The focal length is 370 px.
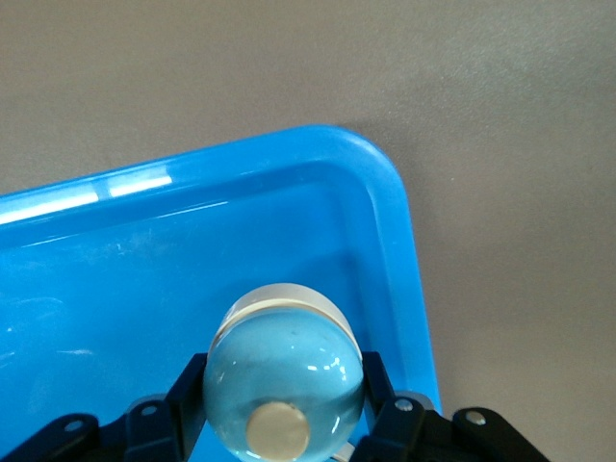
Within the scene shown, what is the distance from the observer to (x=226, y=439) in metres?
0.122

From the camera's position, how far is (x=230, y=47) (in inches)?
6.65

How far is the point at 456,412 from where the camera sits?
0.108m

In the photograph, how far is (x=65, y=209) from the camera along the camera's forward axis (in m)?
0.150

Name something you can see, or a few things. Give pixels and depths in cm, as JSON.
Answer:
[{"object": "pale blue bell", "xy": [284, 372], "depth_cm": 11.8}]

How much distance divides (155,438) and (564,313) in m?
0.194

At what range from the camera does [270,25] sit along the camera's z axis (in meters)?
0.166

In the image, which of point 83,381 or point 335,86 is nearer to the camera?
point 335,86

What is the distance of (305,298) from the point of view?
0.143 meters

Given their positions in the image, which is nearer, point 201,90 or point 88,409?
point 201,90

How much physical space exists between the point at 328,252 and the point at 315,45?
0.314 ft

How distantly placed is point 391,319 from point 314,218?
2.30 inches

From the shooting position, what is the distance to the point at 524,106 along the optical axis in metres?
0.169

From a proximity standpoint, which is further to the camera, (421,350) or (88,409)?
(88,409)

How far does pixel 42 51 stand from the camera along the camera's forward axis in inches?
6.79

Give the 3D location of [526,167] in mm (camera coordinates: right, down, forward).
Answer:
(102, -31, 175)

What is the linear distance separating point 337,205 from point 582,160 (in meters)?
0.117

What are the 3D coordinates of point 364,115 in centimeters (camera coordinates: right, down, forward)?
(2.5, -5.5, 17.3)
